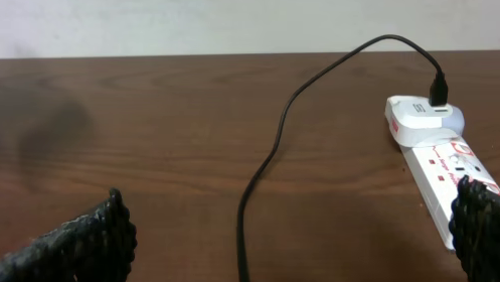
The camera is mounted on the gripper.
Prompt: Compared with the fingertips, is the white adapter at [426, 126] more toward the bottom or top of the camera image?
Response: The white adapter at [426, 126] is closer to the top edge than the fingertips.

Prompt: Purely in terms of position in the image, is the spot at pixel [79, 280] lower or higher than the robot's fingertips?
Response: In the image, the spot at pixel [79, 280] appears lower than the robot's fingertips.

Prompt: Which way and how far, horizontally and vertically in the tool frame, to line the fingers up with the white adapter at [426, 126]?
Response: Go 14.0cm to the right and 8.3cm down.

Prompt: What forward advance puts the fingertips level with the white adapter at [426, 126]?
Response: Around 21.4cm to go.

